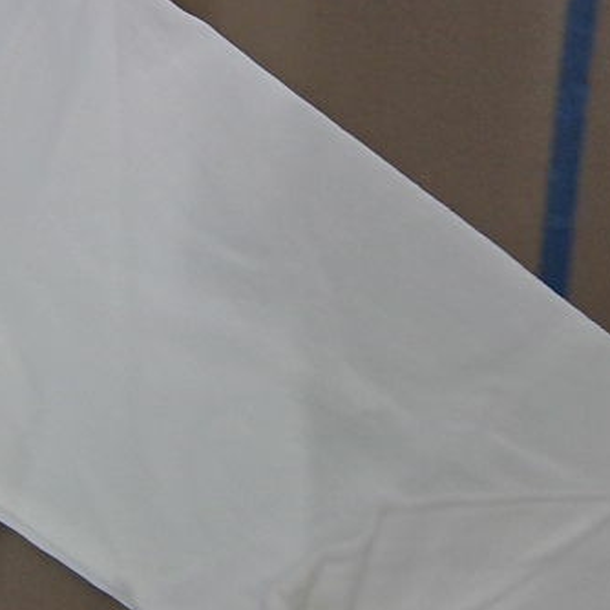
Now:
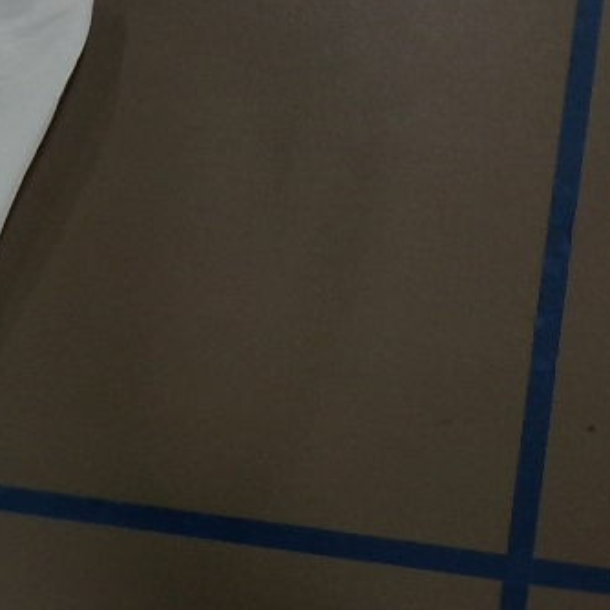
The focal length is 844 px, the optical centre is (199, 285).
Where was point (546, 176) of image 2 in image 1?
[564, 19]
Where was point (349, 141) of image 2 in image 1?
[351, 7]
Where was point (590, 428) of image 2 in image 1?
out of view
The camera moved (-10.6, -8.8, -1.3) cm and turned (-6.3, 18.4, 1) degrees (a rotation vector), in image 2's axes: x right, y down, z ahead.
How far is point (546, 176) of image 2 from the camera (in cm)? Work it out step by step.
In image 1: (564, 19)
Lens distortion: small
Corrected for the turn = (564, 19) rotated by (6.3, -18.4, -1) degrees = (275, -65)
Parallax in x = 275 − 546 = -271 px
Pixels from centre = 275 − 199 = 76 px
Depth = (focal length × move right − pixels from centre × move ahead) ÷ parallax = (844 × (-10.6) − 76 × (-1.3)) ÷ (-271) = (-8946.4 − (-98.8)) ÷ (-271) = -8847.6 ÷ (-271) = 32.6 cm
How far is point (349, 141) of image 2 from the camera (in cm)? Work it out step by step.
In image 1: (351, 7)
Lens distortion: small
Corrected for the turn = (351, 7) rotated by (6.3, -18.4, -1) degrees = (72, -99)
Parallax in x = 72 − 349 = -277 px
Pixels from centre = 72 − 199 = -127 px
Depth = (focal length × move right − pixels from centre × move ahead) ÷ parallax = (844 × (-10.6) − (-127) × (-1.3)) ÷ (-277) = (-8946.4 − 165.1) ÷ (-277) = -9111.5 ÷ (-277) = 32.9 cm
